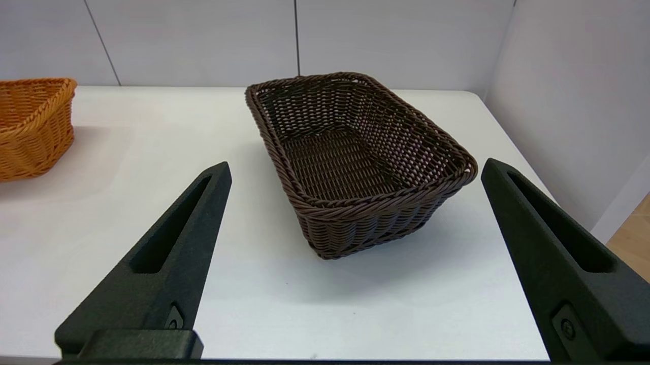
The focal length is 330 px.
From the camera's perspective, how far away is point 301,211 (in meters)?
0.28

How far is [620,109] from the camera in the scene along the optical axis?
0.37m

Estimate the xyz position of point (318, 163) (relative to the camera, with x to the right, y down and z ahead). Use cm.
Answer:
(-1.1, -3.0, 47.2)

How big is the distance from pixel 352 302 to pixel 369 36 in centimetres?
51.0

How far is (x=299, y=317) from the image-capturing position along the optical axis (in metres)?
0.29

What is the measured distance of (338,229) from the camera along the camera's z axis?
0.977 ft

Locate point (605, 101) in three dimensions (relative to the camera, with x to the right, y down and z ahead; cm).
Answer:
(33.6, -10.1, 39.2)

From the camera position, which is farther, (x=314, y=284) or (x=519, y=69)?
(x=519, y=69)

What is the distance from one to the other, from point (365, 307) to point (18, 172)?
1.604ft

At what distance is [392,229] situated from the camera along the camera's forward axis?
33.8 centimetres

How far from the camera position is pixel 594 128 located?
407 millimetres

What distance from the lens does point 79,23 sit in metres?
0.63

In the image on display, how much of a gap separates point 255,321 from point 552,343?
0.25m

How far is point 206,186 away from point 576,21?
546 mm

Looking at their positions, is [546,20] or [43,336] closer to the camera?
[43,336]

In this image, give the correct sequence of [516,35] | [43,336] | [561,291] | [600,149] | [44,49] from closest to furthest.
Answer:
1. [561,291]
2. [43,336]
3. [600,149]
4. [516,35]
5. [44,49]

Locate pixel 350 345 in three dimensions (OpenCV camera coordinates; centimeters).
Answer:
(2.0, 13.5, 27.4)

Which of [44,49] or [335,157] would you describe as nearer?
[335,157]

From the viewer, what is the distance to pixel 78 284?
12.73 inches

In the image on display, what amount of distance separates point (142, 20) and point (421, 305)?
0.69 metres

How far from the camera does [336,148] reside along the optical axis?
0.51 m

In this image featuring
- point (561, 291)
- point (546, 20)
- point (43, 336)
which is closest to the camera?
point (561, 291)

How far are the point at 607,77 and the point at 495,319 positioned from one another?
32.4 cm
